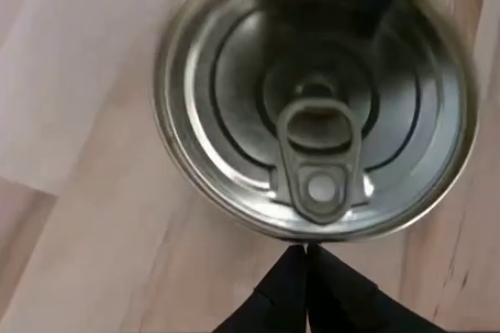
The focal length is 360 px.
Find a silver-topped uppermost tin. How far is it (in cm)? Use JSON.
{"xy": [314, 91], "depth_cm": 10.4}
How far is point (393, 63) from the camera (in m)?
0.105
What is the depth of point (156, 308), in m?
0.118
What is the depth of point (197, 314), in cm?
11.9
